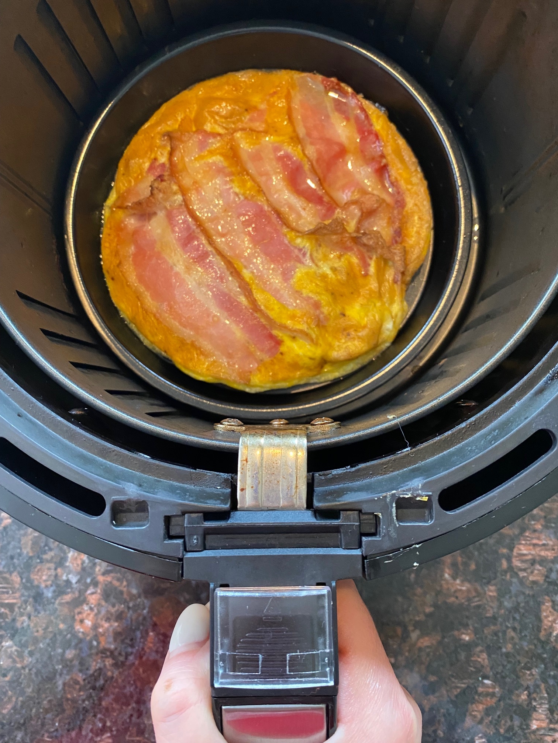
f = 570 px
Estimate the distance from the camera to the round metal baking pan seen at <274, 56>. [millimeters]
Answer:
~256 mm
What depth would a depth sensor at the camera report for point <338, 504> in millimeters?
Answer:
~160 mm
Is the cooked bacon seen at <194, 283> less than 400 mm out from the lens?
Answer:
Yes
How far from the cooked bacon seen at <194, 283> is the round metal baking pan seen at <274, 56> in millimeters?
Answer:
~112 mm
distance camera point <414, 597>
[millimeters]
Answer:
~237 mm
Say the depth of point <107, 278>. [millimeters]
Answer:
~250 mm
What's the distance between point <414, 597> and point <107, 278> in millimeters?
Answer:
~189 mm
